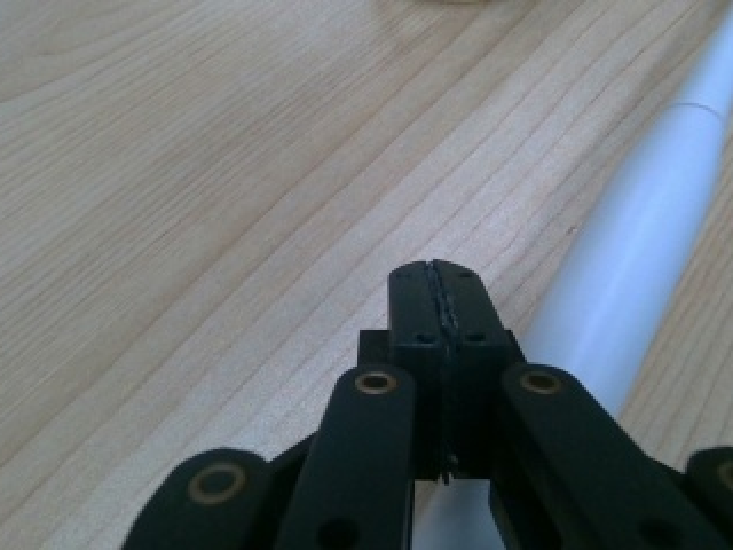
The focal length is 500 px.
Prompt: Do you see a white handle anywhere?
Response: yes

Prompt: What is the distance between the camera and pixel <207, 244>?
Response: roughly 0.141 m

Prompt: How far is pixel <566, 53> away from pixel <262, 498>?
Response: roughly 0.151 m

